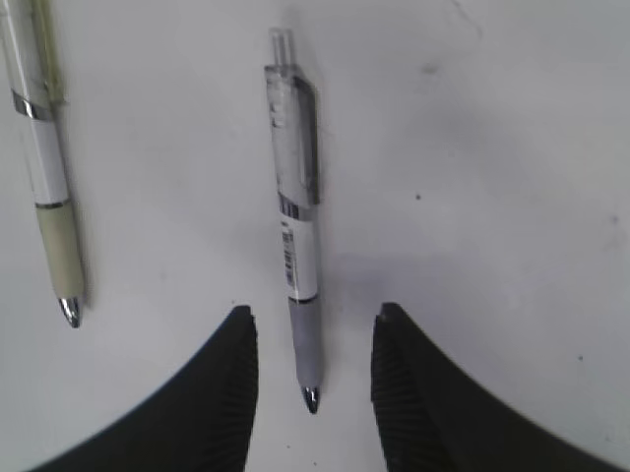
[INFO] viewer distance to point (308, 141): 6.6 inches
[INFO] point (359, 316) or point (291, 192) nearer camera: point (291, 192)
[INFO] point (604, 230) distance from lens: 6.7 inches
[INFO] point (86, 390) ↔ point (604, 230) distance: 9.0 inches
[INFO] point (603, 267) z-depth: 6.9 inches
